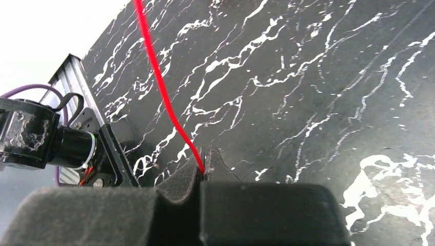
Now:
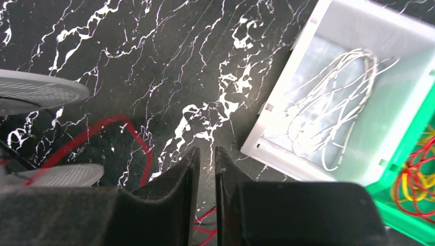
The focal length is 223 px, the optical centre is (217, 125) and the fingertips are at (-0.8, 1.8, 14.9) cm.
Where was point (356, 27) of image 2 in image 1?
out of view
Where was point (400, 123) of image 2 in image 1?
out of view
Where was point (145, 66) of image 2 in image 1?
[304, 97]
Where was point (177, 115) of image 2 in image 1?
[351, 168]
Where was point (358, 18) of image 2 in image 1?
out of view
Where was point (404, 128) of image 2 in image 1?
out of view
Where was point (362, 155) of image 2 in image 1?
out of view
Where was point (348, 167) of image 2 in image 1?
out of view
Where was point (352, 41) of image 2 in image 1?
out of view
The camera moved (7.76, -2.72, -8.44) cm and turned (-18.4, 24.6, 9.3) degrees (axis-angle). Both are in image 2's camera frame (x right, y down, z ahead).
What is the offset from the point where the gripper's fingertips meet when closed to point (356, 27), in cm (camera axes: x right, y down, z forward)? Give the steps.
Same point in image 1: out of view, so can't triangulate
Estimated depth ≈ 22.2 cm
Right of the camera ≈ 14.0 cm
Down from the camera ≈ -9.8 cm
Offset = (right, down, depth) - fingertips = (14.0, -9.8, 22.2) - (-0.8, 1.8, 14.9) = (14.8, -11.6, 7.3) cm
Between the fingers? no
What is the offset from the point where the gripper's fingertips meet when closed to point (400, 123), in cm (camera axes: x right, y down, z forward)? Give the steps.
Same point in image 1: out of view, so can't triangulate
Estimated depth ≈ 19.6 cm
Right of the camera ≈ 16.3 cm
Down from the camera ≈ -0.1 cm
Offset = (right, down, depth) - fingertips = (16.3, -0.1, 19.6) - (-0.8, 1.8, 14.9) = (17.1, -1.9, 4.7) cm
Between the fingers? no
